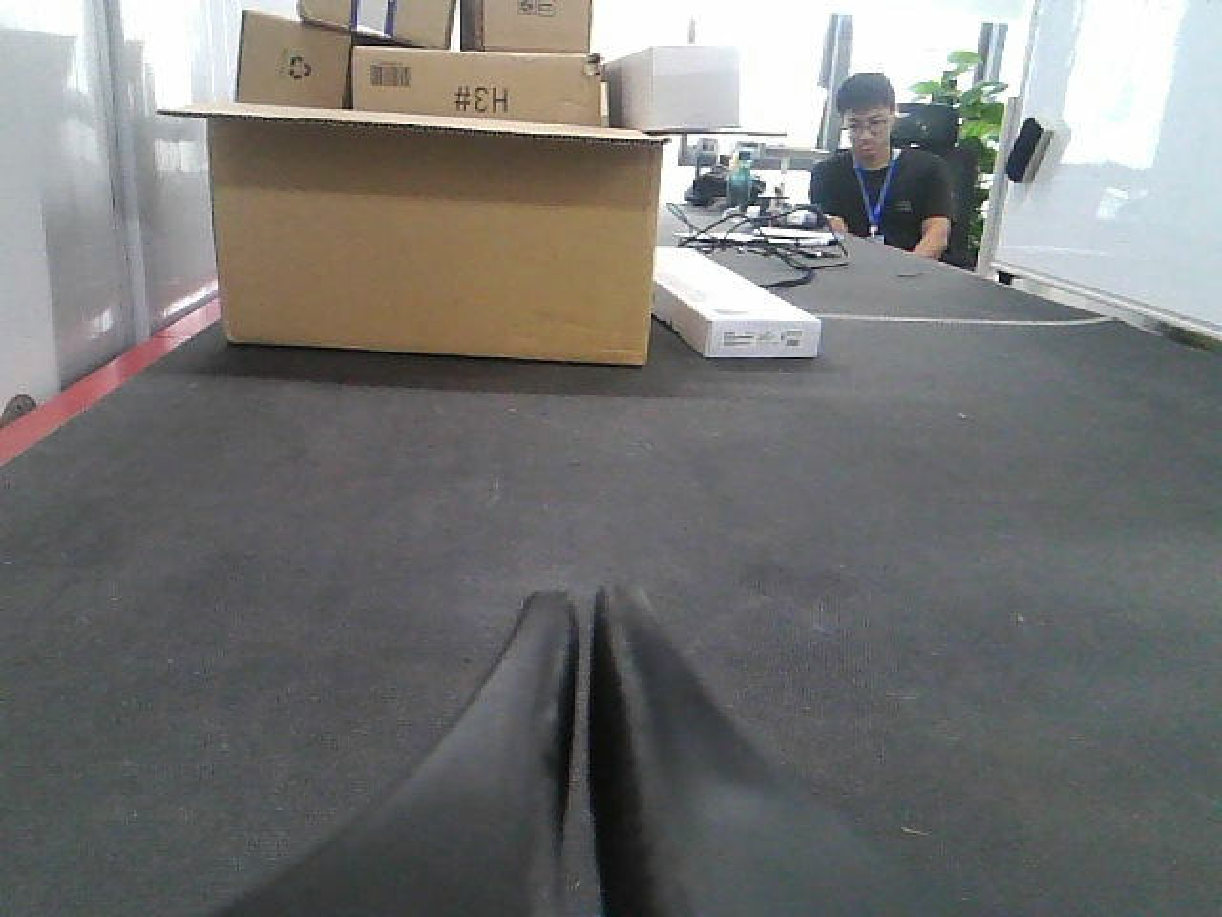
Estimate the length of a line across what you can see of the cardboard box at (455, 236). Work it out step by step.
Actual size ~ 45.0 cm
Endpoints: (214, 222), (654, 248)
Size in pixels = sqrt((654 - 214)**2 + (248 - 222)**2) = 441 px
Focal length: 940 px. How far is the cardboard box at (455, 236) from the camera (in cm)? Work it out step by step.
Depth = focal length * actual size / size in pixels = 940 * 45.0 / 441 = 95.9 cm
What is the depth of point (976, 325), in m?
1.35
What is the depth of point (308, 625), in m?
0.48
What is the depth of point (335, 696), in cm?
42.9
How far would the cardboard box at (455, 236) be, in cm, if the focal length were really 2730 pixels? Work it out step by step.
Depth = focal length * actual size / size in pixels = 2730 * 45.0 / 441 = 278.6 cm
